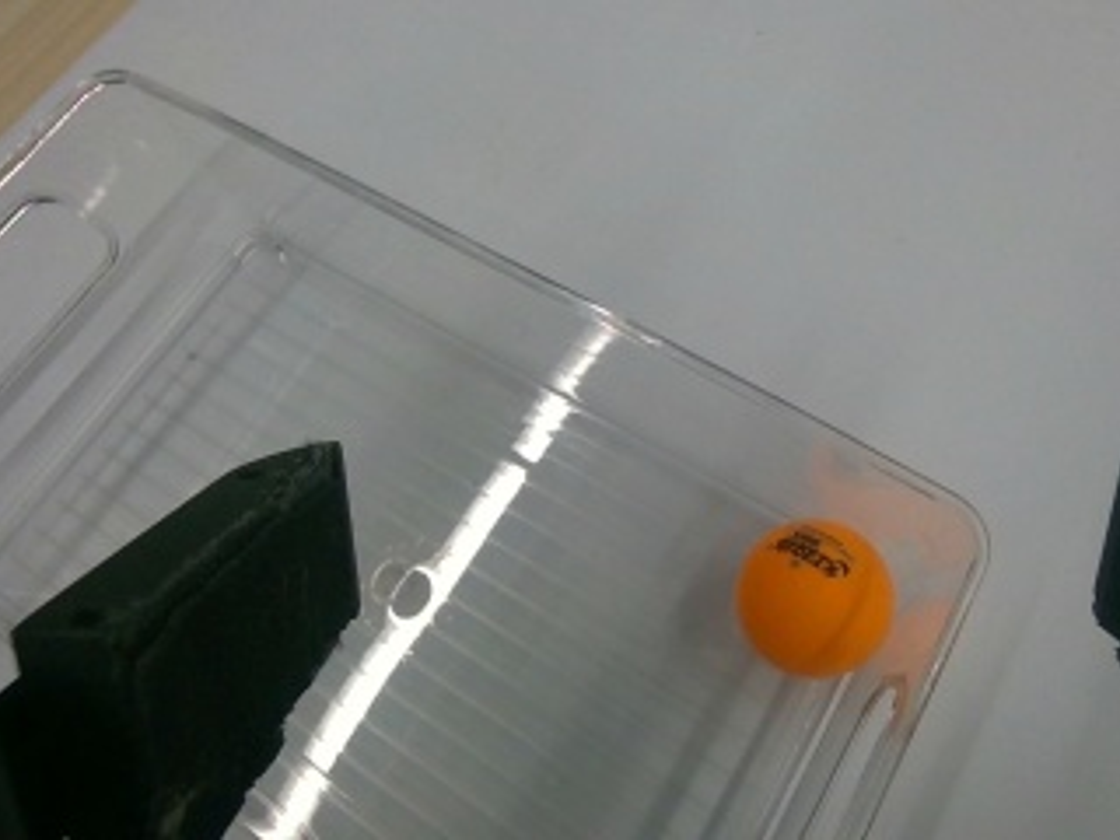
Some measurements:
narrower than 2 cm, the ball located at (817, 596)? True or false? false
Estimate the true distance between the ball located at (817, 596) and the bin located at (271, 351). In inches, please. 8.1
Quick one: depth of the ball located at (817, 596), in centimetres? 18.2
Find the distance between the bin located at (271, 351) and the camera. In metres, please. 0.267
